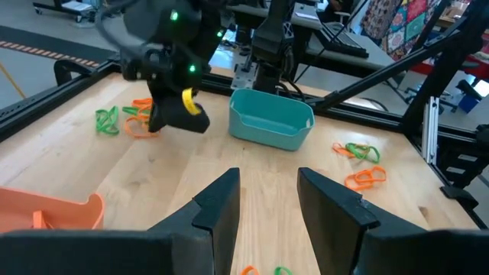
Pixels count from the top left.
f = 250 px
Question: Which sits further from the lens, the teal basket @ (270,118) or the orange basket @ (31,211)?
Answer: teal basket

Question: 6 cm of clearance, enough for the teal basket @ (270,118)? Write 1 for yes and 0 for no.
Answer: 0

